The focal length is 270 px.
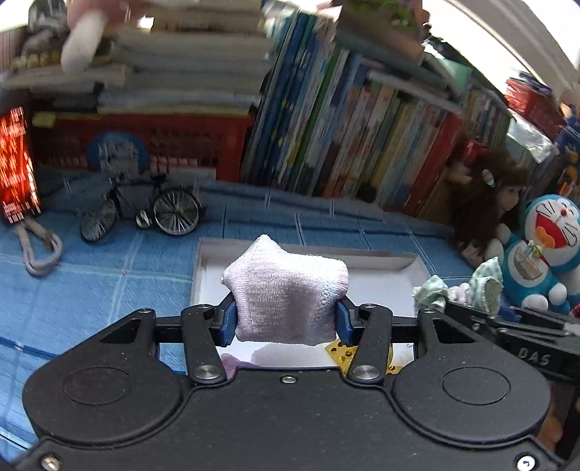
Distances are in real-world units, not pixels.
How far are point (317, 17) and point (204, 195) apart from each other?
28.6cm

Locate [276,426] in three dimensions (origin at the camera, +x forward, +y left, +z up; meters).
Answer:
(0.043, 0.002, -0.039)

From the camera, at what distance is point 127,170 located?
0.330 m

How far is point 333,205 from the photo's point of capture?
44.3 centimetres

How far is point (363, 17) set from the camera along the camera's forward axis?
0.312 m

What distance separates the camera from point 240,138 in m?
0.342

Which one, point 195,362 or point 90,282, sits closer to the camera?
point 195,362

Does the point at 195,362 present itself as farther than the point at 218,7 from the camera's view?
No

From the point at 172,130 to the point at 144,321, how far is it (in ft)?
0.984

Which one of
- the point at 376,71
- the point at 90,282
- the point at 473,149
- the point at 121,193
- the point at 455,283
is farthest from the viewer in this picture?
the point at 473,149

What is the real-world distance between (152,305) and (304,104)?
0.314m

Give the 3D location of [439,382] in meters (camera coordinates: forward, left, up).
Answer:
(0.050, -0.037, -0.037)

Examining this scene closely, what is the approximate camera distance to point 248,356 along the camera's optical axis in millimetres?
223

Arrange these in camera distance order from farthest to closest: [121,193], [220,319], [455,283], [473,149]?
[473,149]
[455,283]
[121,193]
[220,319]

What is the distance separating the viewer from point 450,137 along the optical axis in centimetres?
41.2

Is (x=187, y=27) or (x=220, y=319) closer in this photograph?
(x=220, y=319)

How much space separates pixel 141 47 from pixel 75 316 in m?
0.298

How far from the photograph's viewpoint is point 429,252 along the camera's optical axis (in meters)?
0.431

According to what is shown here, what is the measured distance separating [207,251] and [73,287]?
0.161 m

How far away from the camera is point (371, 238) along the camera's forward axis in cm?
42.0

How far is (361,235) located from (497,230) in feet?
1.001

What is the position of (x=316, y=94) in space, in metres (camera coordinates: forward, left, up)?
(0.345, -0.039, 0.188)

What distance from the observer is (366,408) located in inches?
1.86
